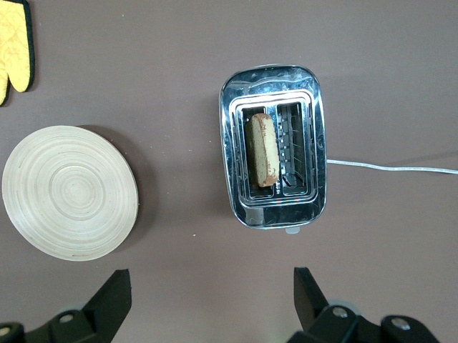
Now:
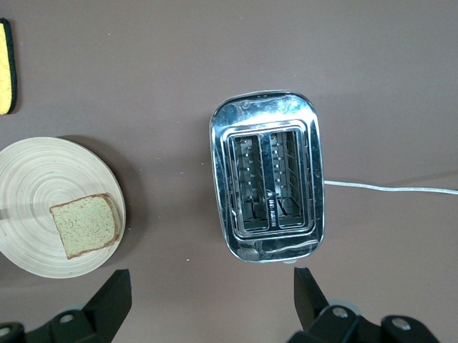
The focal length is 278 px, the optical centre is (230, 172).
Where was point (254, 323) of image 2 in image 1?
[257, 297]
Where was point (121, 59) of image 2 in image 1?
[134, 40]
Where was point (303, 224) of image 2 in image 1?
[306, 192]
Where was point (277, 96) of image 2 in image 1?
[283, 69]
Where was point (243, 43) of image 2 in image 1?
[251, 26]
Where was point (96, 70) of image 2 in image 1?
[110, 50]
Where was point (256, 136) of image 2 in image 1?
[263, 107]
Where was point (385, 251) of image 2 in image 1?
[385, 229]
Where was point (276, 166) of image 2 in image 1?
[281, 140]
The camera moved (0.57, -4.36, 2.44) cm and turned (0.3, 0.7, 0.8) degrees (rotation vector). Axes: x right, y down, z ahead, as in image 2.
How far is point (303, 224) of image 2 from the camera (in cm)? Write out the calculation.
Same point in image 1: (306, 192)
Lens distortion: small
Without the rotation = (306, 192) rotated by (-0.3, -0.7, -0.8) degrees = (303, 192)
Shift in y = 192 - 224 = -32 px
Pixels from centre = 192 - 172 = 20 px
Depth = (focal length × move down - pixels from centre × move ahead) / shift = (278 × (-4.36) - 20 × 2.44) / (-32) = (-1212.08 - 48.8) / (-32) = -1260.88 / (-32) = 39.4 cm
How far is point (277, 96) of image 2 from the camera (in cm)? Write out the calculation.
Same point in image 1: (283, 69)
Lens distortion: small
Without the rotation = (283, 69) rotated by (-0.3, -0.7, -0.8) degrees = (278, 70)
Shift in y = 70 - 96 = -26 px
Pixels from centre = 70 - 172 = -102 px
Depth = (focal length × move down - pixels from centre × move ahead) / shift = (278 × (-4.36) - (-102) × 2.44) / (-26) = (-1212.08 - (-248.88)) / (-26) = -963.2 / (-26) = 37.0 cm
